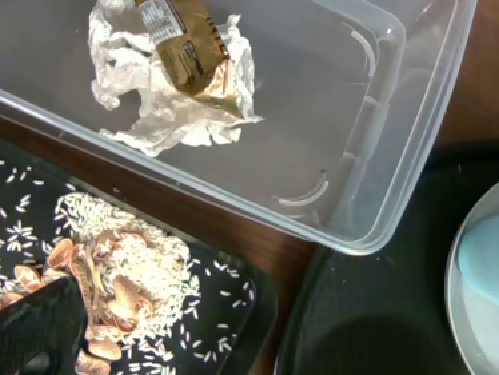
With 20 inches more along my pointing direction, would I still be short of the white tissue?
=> nope
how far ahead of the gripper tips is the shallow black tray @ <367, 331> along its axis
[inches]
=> 5.8 inches
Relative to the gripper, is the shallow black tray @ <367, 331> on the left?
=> nope
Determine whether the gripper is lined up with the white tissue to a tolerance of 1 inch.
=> nope
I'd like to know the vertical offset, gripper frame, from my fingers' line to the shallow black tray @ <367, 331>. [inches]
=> 7.2 inches down
